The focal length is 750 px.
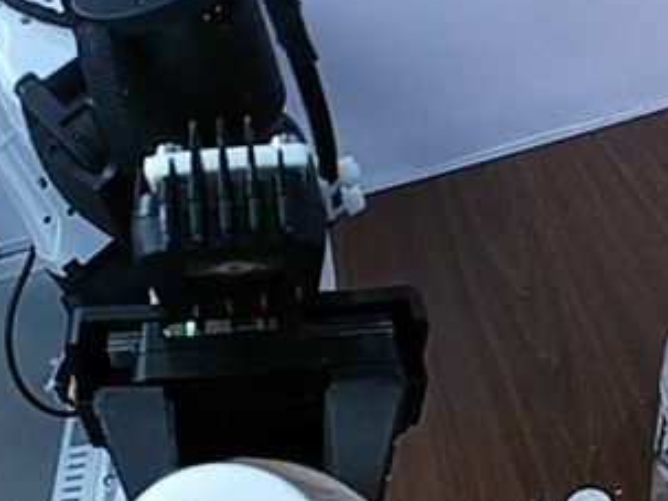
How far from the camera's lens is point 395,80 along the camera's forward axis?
707mm

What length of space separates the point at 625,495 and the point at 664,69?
477 millimetres

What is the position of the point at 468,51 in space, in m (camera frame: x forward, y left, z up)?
(0.695, -0.131, 0.188)

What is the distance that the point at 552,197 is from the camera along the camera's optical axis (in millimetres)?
662

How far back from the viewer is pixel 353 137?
0.744 meters

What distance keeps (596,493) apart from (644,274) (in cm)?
19.9

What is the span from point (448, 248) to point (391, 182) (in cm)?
14.4

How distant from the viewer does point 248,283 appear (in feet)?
0.584

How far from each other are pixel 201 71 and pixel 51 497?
47.0cm

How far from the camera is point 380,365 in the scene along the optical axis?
0.625 feet

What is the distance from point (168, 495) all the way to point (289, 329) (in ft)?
0.342

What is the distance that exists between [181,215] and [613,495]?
0.410m

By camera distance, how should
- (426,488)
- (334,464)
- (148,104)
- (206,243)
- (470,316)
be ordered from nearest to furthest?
(206,243)
(334,464)
(148,104)
(426,488)
(470,316)

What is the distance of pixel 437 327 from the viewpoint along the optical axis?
596 millimetres

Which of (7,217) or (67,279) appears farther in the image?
(7,217)

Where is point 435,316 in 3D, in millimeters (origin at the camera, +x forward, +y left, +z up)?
(604, -82, -54)

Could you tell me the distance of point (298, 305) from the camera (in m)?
0.194

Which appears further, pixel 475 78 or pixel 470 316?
pixel 475 78

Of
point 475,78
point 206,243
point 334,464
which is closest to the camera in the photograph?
point 206,243

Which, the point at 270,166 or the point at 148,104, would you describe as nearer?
the point at 270,166

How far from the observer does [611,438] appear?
0.484 meters

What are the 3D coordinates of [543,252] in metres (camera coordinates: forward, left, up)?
(0.618, -0.177, -0.004)

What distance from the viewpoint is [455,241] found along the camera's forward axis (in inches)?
25.91
